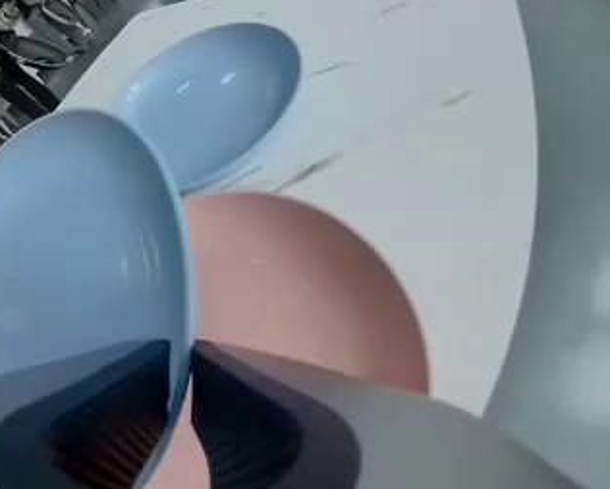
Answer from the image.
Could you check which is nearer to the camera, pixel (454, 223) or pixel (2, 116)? pixel (454, 223)
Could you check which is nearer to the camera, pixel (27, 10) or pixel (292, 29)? pixel (292, 29)
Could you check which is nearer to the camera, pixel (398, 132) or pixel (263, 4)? pixel (398, 132)
